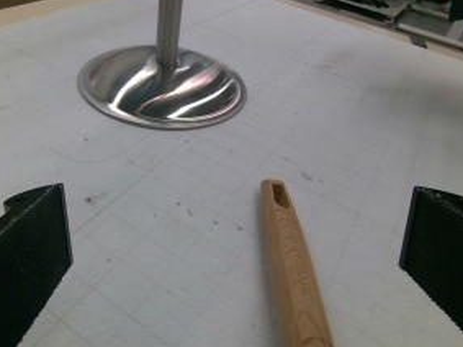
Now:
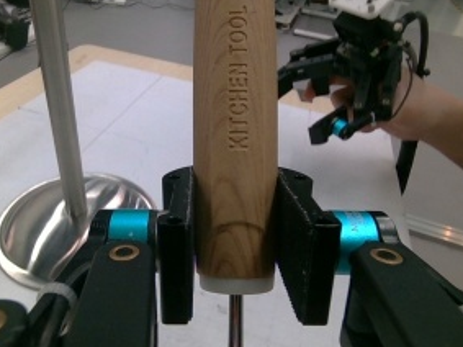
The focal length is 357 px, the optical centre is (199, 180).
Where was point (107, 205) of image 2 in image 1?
[195, 71]
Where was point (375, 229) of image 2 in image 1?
moved
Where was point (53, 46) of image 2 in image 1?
out of view
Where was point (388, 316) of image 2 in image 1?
on the gripper
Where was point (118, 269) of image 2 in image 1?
on the gripper
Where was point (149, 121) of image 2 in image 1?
[247, 25]
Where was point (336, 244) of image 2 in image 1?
on the gripper
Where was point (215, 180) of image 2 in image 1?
moved
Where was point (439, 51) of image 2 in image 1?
out of view
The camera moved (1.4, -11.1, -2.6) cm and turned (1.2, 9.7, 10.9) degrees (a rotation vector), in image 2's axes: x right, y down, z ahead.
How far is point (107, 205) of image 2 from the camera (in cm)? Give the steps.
Same point in image 1: (195, 71)
Lens distortion: small
With the camera's turn undone = (195, 71) rotated by (-1.2, -9.7, -10.9) degrees = (114, 85)
Parallax in y = 85 - 205 = -120 px
Pixels from centre = 85 - 180 = -95 px
Depth = (focal length · move down - pixels from centre · move ahead) / parallax = (357 · (-11.1) - (-95) · (-2.6)) / (-120) = (-3962.7 - 247) / (-120) = -4209.7 / (-120) = 35.1 cm
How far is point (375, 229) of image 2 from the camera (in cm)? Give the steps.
Same point in image 1: it moved, so can't triangulate
Depth by eye ≈ 7.9 cm
